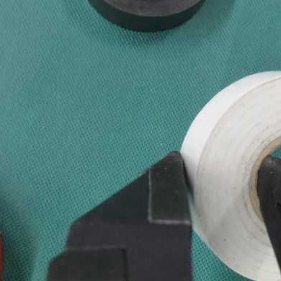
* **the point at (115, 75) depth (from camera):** 22.7 centimetres
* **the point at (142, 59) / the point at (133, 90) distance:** 1.6 centimetres
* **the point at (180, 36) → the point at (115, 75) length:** 3.8 centimetres
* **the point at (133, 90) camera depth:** 22.6 centimetres
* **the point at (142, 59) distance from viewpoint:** 22.9 centimetres
